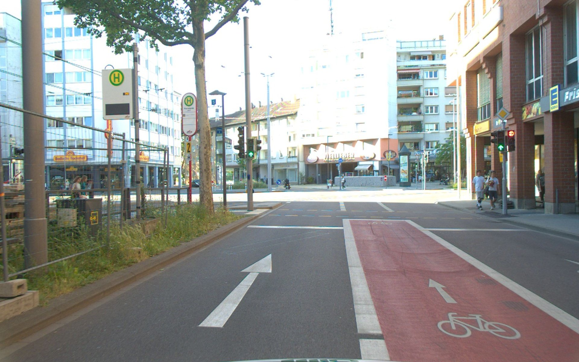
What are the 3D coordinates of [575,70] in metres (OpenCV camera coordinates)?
(10.17, -3.70, 17.61)

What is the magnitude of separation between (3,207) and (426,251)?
7795 millimetres

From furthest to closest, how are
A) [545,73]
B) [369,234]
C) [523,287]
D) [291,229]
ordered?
[545,73]
[291,229]
[369,234]
[523,287]

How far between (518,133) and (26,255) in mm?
20857

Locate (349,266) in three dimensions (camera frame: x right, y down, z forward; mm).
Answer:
(970, 1465, 8463)

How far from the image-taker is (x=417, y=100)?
79004 millimetres

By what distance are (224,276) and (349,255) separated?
9.86ft

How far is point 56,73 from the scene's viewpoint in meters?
66.5

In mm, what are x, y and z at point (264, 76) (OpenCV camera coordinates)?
(-3825, -12358, 62082)

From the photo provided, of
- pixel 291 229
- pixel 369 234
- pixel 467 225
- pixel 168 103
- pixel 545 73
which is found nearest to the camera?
pixel 369 234

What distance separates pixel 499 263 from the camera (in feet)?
29.1

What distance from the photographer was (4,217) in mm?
5208

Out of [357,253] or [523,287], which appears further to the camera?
[357,253]

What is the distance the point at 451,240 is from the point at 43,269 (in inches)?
358

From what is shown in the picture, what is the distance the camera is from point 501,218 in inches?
703

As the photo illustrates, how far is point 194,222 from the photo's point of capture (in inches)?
479

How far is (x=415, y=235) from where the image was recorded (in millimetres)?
13116

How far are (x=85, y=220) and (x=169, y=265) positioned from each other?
5.15 ft

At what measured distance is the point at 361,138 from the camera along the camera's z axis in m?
77.9

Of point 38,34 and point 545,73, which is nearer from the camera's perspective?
point 38,34

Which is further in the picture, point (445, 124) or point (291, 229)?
point (445, 124)

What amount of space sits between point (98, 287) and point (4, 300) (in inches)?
55.0

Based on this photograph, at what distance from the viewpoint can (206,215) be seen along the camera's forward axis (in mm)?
13924
